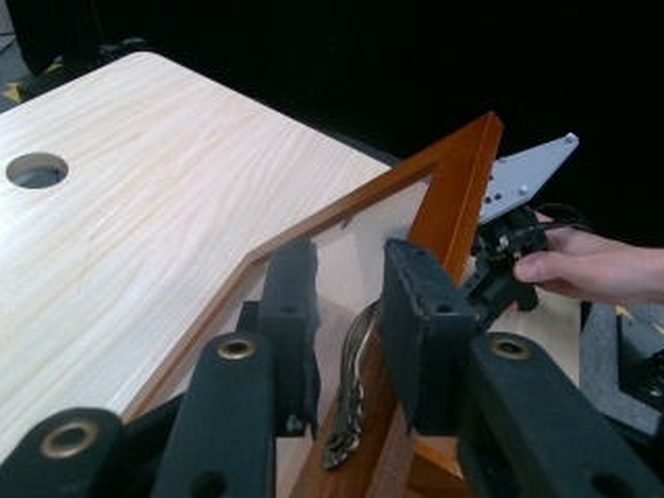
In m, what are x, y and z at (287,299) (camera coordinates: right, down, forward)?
(-0.009, 0.010, 0.085)

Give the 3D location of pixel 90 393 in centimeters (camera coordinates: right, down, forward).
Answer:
(-16.0, 9.5, 28.7)

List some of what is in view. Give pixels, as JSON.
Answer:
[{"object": "brass latch", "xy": [353, 382]}]

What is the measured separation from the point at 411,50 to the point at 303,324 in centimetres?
70.6

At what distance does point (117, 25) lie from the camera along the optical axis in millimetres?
1120

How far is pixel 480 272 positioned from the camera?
372 mm

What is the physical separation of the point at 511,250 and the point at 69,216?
0.362 meters

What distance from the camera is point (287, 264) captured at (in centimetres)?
10.2

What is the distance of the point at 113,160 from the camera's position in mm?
428

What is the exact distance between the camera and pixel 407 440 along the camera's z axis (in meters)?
0.089

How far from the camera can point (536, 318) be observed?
18.09 inches

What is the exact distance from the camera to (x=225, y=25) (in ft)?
2.877

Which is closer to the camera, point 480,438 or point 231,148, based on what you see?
point 480,438

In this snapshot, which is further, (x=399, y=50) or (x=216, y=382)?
(x=399, y=50)

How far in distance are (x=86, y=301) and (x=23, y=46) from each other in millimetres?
1422

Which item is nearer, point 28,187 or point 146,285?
point 146,285

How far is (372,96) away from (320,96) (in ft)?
0.356

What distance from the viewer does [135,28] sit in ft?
3.574
